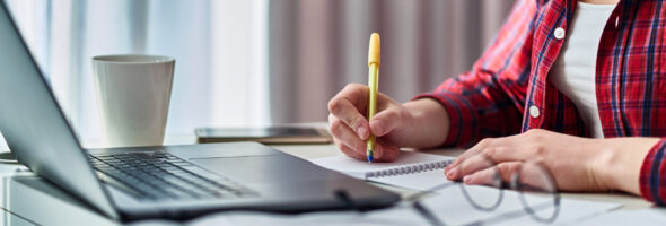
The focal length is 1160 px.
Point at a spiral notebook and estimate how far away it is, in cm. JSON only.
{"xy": [386, 167], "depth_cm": 123.5}
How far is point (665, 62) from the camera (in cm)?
133.4
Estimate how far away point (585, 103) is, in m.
1.435
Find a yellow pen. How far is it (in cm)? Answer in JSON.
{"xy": [373, 87], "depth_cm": 131.1}
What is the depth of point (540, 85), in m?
1.443
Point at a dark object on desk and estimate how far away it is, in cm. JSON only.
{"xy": [264, 135], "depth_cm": 148.9}
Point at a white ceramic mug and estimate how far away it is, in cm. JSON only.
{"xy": [133, 97], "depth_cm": 134.3}
